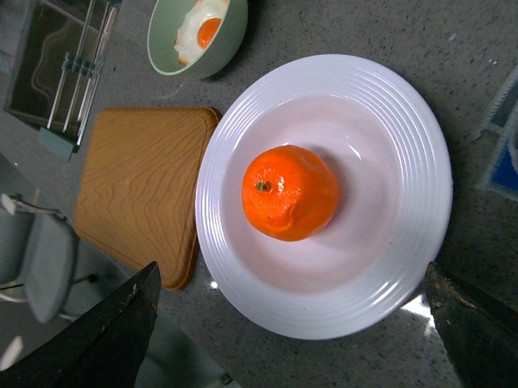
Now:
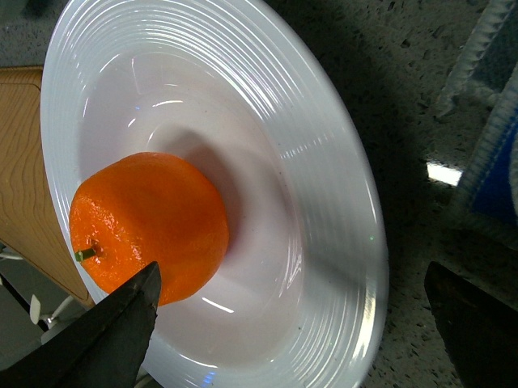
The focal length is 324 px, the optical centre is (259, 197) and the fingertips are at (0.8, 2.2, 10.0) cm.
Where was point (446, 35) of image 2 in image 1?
[477, 106]
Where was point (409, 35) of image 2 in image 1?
[459, 105]
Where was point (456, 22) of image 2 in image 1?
[481, 101]
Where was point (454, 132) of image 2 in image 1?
[481, 149]
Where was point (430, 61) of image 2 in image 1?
[470, 116]
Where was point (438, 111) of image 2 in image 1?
[472, 138]
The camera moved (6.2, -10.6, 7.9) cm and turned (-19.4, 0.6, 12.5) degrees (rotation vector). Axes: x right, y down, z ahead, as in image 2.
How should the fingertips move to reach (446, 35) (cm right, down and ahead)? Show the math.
Same point in image 1: (477, 106)
Lens distortion: small
Corrected for the turn = (477, 106) rotated by (19.4, -0.6, -12.5) degrees = (473, -87)
Shift in y = -87 − 35 = -122 px
Pixels from centre = -87 − 197 = -284 px
Depth = (focal length × move down − pixels from centre × move ahead) / shift = (324 × (-10.6) − (-284) × 7.9) / (-122) = (-3434.4 − (-2243.6)) / (-122) = -1190.8 / (-122) = 9.8 cm
Right of the camera = (x − centre x) × depth / focal length = (446 − 259) × 9.8 / 324 = 5.7 cm
Down from the camera = (y − centre y) × depth / focal length = (35 − 197) × 9.8 / 324 = -4.9 cm
From the fingertips = (right, down, depth) − fingertips = (5.7, -4.9, 9.8) − (0.8, 2.2, 10.0) = (4.9, -7.1, -0.2) cm
Between the fingers? no
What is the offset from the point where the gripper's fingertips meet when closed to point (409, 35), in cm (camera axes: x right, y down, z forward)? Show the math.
Same point in image 1: (459, 105)
Lens distortion: small
Corrected for the turn = (459, 105) rotated by (19.4, -0.6, -12.5) degrees = (452, -84)
Shift in y = -84 − 35 = -119 px
Pixels from centre = -84 − 197 = -281 px
Depth = (focal length × move down − pixels from centre × move ahead) / shift = (324 × (-10.6) − (-281) × 7.9) / (-119) = (-3434.4 − (-2219.9)) / (-119) = -1214.5 / (-119) = 10.2 cm
Right of the camera = (x − centre x) × depth / focal length = (409 − 259) × 10.2 / 324 = 4.7 cm
Down from the camera = (y − centre y) × depth / focal length = (35 − 197) × 10.2 / 324 = -5.1 cm
From the fingertips = (right, down, depth) − fingertips = (4.7, -5.1, 10.2) − (0.8, 2.2, 10.0) = (3.9, -7.3, 0.2) cm
Between the fingers? no
